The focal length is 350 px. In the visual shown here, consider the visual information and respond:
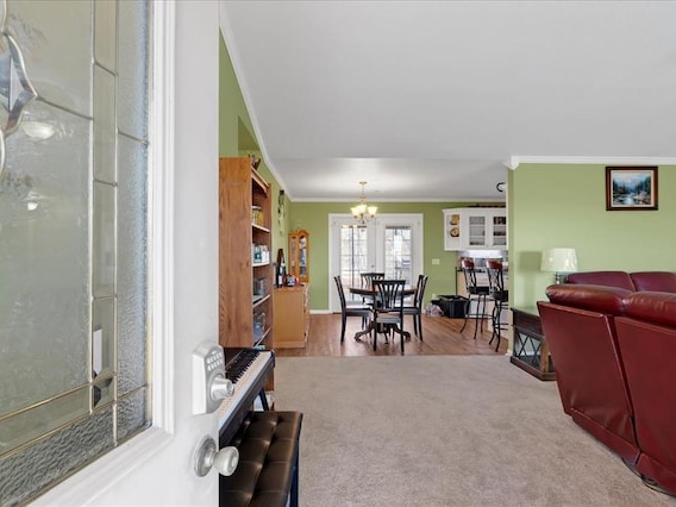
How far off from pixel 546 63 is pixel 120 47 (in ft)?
9.92

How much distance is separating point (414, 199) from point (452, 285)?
81.2 inches

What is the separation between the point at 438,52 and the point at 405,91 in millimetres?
508

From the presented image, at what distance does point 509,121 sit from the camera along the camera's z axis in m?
3.56

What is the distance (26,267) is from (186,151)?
0.89 feet

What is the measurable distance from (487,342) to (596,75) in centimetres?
342

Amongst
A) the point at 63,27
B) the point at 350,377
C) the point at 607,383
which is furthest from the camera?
the point at 350,377

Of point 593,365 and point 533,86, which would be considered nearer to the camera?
point 593,365

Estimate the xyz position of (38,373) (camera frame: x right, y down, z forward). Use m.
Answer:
(-0.32, 0.13, 0.38)

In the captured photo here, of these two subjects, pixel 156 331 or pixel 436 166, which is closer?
pixel 156 331

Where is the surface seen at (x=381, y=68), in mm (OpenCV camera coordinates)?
(321, -1368, 2618)

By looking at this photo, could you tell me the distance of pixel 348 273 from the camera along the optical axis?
25.6ft

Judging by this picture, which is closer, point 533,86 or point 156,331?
point 156,331

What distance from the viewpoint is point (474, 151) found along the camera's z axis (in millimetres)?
4267

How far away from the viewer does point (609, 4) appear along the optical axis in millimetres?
2052

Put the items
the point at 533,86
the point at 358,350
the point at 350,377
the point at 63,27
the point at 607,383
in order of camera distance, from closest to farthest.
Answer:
the point at 63,27, the point at 607,383, the point at 533,86, the point at 350,377, the point at 358,350

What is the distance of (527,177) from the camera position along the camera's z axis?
4.40m

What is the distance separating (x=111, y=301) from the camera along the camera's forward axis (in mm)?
469

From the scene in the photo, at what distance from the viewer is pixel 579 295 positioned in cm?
214

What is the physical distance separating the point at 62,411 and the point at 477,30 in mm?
2702

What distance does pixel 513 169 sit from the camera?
4414 mm

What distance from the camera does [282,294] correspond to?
4.68 metres

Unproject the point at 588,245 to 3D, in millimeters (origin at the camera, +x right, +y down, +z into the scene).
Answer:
(3146, -97, 4460)
